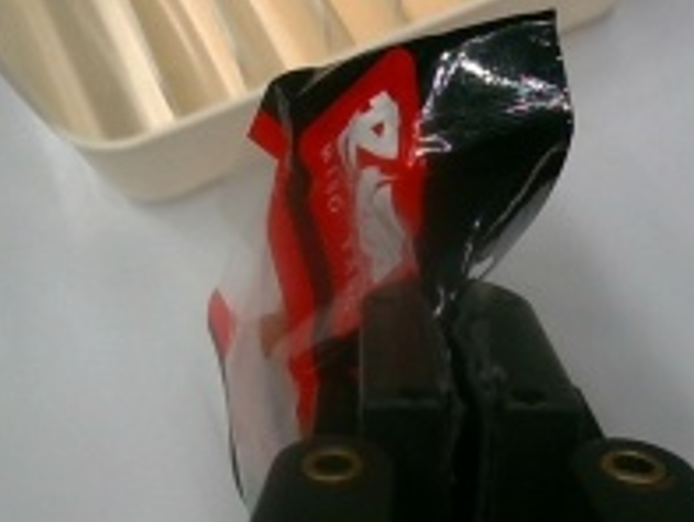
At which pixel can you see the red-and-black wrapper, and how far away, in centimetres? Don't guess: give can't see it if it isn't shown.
(410,188), 10.4 cm
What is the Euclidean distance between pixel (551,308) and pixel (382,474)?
20.0 cm
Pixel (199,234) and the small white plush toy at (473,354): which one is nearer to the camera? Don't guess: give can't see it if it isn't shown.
can't see it
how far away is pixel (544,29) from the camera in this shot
10.6 cm
